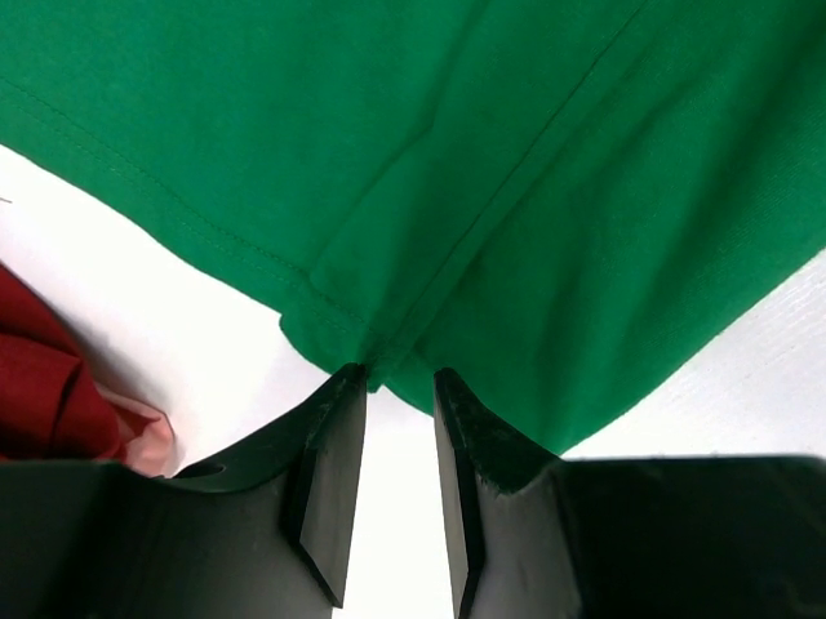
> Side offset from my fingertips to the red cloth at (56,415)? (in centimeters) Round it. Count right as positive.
-14
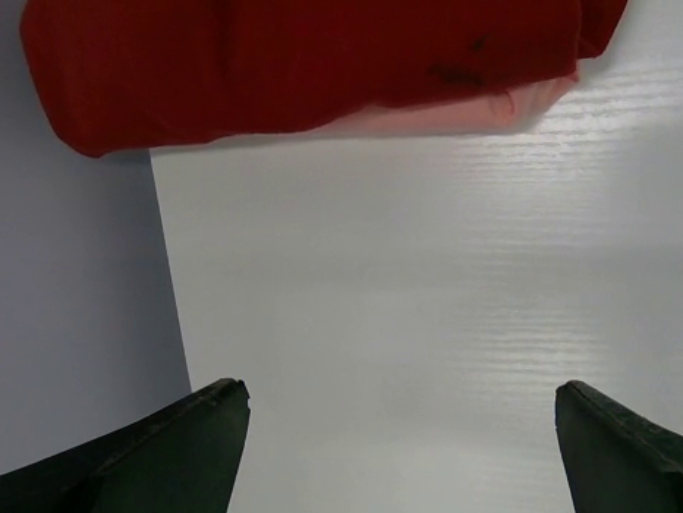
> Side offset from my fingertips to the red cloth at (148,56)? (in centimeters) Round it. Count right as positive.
-9
